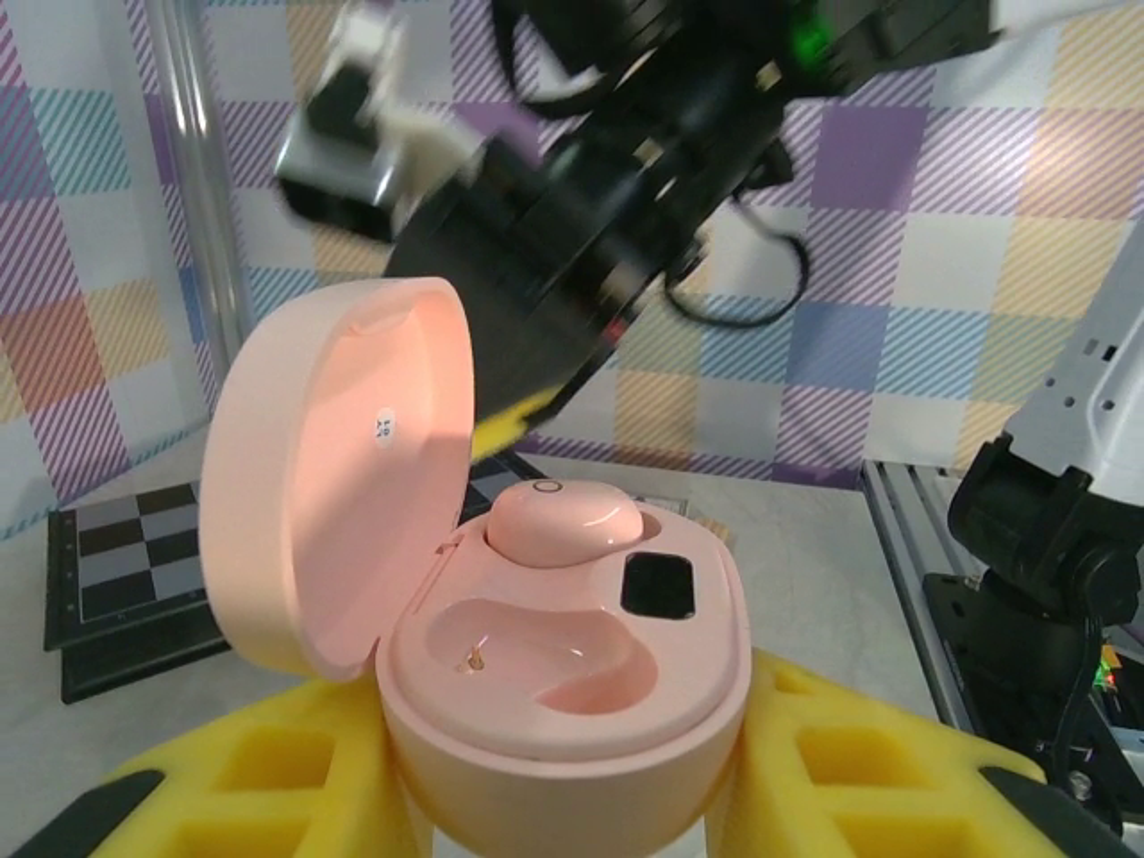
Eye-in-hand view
Using depth, how far is the lid at <335, 465> from the pink charging case at <555, 642>? 3.0 cm
Report the longest visible dimension of the pink earbud. 2.0 cm
How far away does the pink earbud sit from the point where this was shot? 8.9 cm
How far is the pink charging case from me, looking through this camera? 7.6 cm
depth of the lid 7.6 cm
